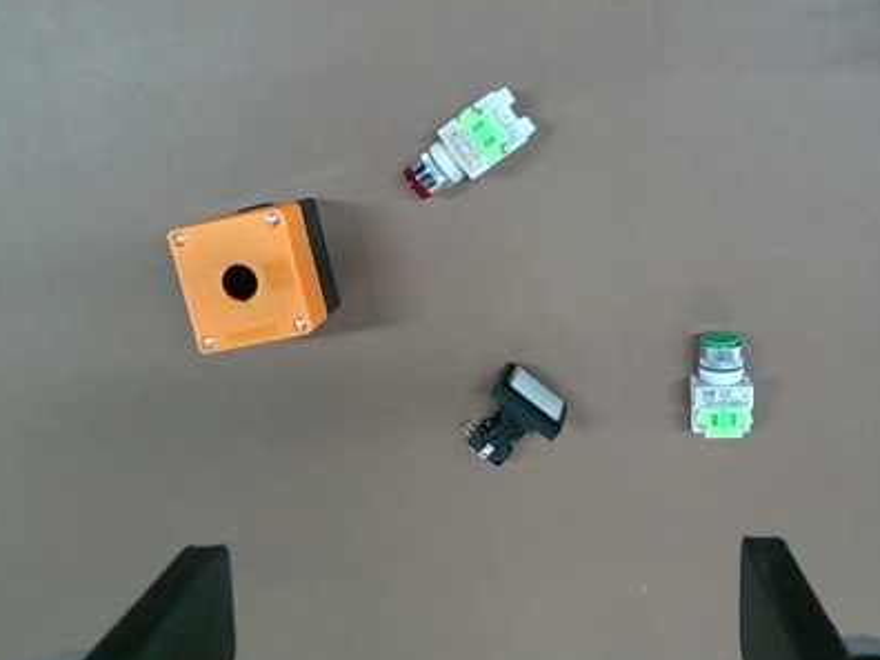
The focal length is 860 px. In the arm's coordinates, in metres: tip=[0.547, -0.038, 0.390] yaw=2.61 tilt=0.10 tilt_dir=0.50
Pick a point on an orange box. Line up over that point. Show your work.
Orange box: at (256, 270)
Going straight down, the gripper lands at: (561, 225)
Gap right in the picture ≈ -0.175 m
Gap up in the picture ≈ -0.012 m
Picture right, in the arm's axes = (cos(yaw), sin(yaw)) = (cos(2.61), sin(2.61)) = (-0.862, 0.507)
Picture up, in the arm's axes = (-sin(yaw), cos(yaw)) = (-0.507, -0.862)
Move = gap right × picture right + gap up × picture up = -0.175 × (-0.862, 0.507) + (-0.012) × (-0.507, -0.862) = (0.157, -0.078) m
Target = tip + move = (0.547, -0.038) + (0.157, -0.078) = (0.704, -0.116) m
Length of the move = √(0.157² + (-0.078)²) = 0.175 m
Lined up before moving (within 0.02 m)? 0.175 ≥ 0.02, so no
